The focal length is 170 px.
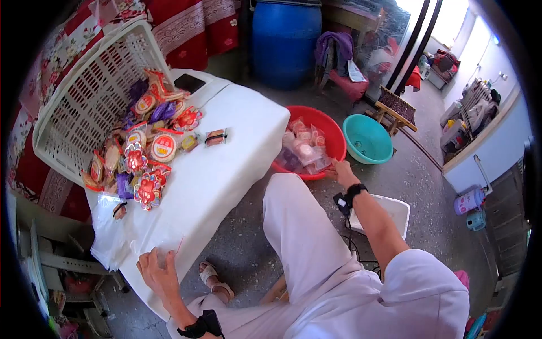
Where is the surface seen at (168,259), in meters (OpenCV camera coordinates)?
(-0.226, 0.176, 0.307)

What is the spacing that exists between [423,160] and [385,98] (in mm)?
652

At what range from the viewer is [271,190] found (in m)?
0.47

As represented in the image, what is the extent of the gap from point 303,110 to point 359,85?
46.6 cm

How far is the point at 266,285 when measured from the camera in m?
0.72

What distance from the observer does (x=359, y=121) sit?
1011mm

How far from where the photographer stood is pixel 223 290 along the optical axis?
618 mm

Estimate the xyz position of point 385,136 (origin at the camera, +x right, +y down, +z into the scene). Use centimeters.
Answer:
(77.9, -29.5, 96.9)

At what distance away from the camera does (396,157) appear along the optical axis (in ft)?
3.37

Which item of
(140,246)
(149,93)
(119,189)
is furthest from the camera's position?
(149,93)

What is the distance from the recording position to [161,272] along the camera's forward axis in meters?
0.27

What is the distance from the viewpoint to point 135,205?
14.40 inches

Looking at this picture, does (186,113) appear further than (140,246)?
Yes

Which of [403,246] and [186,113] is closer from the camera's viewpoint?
[403,246]

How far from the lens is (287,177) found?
459 millimetres

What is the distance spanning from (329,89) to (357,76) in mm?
238

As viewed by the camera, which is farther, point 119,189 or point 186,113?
point 186,113

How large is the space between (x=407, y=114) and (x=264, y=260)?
48.10 inches

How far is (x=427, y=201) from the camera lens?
0.87 meters

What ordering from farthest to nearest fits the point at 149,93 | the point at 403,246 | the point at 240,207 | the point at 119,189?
the point at 240,207 → the point at 149,93 → the point at 119,189 → the point at 403,246

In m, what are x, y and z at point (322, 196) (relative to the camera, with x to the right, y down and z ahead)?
(0.280, 0.091, 0.911)

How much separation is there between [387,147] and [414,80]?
2.682ft

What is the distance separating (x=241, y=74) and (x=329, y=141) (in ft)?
3.00
